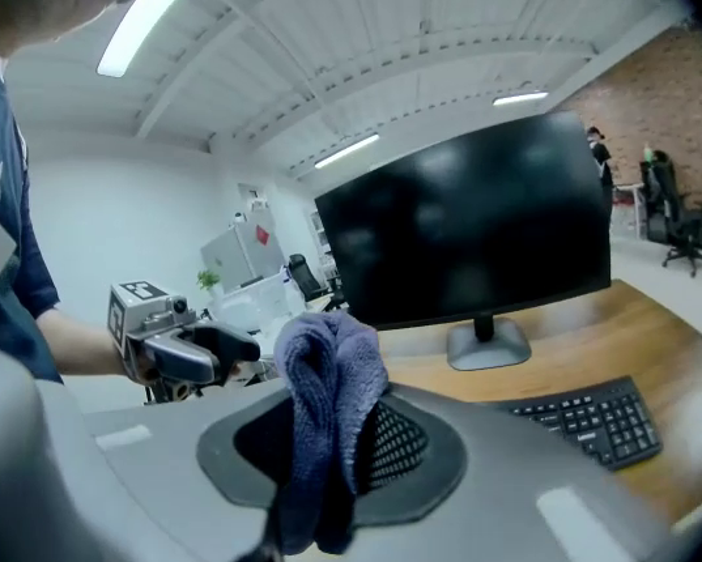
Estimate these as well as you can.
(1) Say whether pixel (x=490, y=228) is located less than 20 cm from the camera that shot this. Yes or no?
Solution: no
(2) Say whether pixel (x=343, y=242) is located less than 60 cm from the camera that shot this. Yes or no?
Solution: yes
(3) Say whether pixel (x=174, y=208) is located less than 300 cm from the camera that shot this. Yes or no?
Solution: yes
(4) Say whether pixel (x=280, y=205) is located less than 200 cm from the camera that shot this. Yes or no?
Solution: no
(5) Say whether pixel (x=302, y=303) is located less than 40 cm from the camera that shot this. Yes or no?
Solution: no
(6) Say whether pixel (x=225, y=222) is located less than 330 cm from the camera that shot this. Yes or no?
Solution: yes
